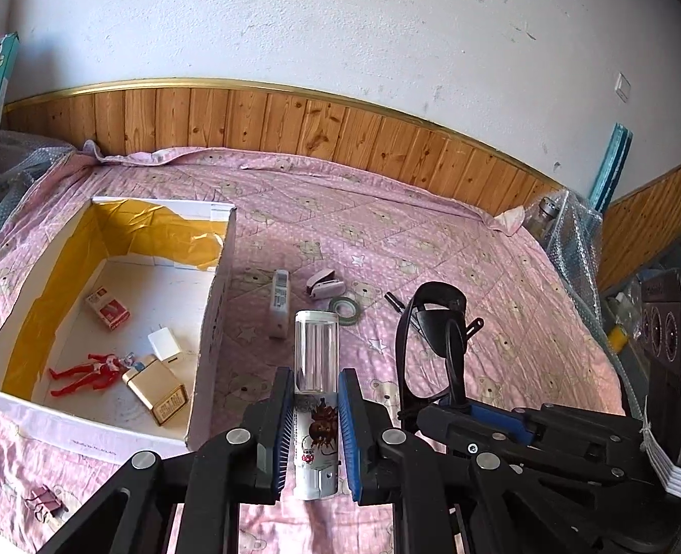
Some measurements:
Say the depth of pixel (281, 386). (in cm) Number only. 10.3
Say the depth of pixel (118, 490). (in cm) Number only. 4.5
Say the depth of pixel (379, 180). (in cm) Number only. 79.1
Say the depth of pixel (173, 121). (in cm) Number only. 60.8
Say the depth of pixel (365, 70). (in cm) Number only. 60.9
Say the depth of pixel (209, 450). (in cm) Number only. 6.7
